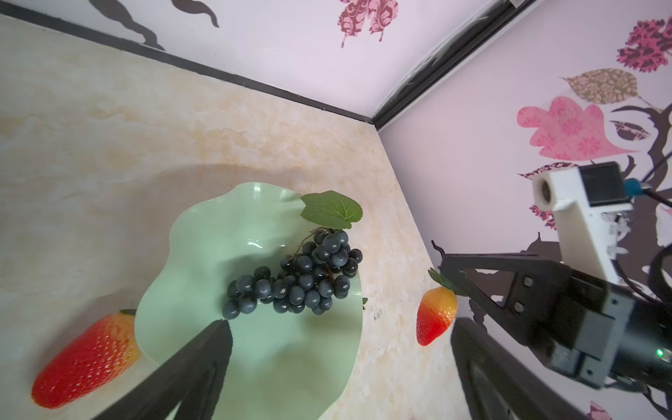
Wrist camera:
Nudging the strawberry near 101,353 so it sits nearer the image's vertical centre line means moving it which way, left or right?
Options: right | left
right
To push the strawberry near 101,353 off the nearer of the photo's left and right edges, which side of it do I poke, left or right?
Options: left | right
right
